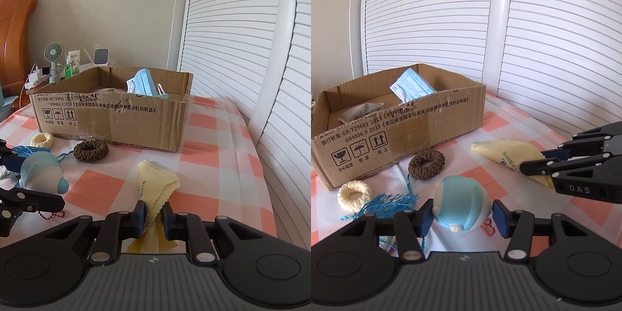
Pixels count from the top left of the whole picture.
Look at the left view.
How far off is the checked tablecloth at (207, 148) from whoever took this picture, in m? Approximately 0.272 meters.
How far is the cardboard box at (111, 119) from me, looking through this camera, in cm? Approximately 23.6 centimeters.
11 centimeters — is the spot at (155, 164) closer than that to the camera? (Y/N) N.
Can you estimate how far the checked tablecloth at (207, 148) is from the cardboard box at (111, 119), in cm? Approximately 15.1 centimeters.
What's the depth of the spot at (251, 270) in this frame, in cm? Approximately 4.4 centimeters.
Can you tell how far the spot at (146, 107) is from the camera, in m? Approximately 0.216 meters.
